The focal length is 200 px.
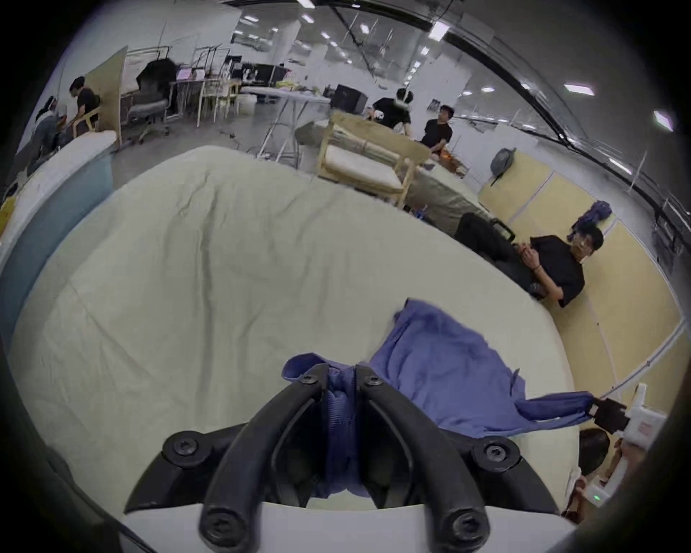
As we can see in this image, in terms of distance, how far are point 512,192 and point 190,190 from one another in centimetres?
289.5

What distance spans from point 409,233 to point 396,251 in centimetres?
13.3

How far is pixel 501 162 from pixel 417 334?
119.37 inches

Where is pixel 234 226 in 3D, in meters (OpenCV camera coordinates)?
(-0.225, -0.103, 0.367)

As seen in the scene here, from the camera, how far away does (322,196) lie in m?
0.56

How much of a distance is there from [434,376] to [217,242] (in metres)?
0.44

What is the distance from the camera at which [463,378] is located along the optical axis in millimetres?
302

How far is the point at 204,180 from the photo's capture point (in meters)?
0.43

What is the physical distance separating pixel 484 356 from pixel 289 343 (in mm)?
375

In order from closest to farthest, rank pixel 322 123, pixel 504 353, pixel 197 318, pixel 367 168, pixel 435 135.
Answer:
pixel 197 318, pixel 504 353, pixel 367 168, pixel 322 123, pixel 435 135

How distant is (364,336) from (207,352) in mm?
237

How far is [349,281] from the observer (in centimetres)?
38.9

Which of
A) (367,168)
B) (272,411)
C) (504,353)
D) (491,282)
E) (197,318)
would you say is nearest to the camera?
(272,411)

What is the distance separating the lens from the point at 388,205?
2.226 feet

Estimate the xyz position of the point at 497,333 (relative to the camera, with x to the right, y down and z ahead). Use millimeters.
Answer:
(432, 161, 467)

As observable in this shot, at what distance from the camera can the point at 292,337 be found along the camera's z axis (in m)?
0.28

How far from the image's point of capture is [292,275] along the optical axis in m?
0.35

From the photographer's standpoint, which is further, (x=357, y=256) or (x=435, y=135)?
(x=435, y=135)

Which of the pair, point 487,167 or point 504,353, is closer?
point 504,353

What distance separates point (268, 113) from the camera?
336.5cm

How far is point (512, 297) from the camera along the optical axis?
0.66 m

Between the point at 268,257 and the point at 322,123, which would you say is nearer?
the point at 268,257

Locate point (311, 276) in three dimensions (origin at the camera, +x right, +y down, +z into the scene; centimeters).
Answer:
(-6.2, -0.2, 36.2)
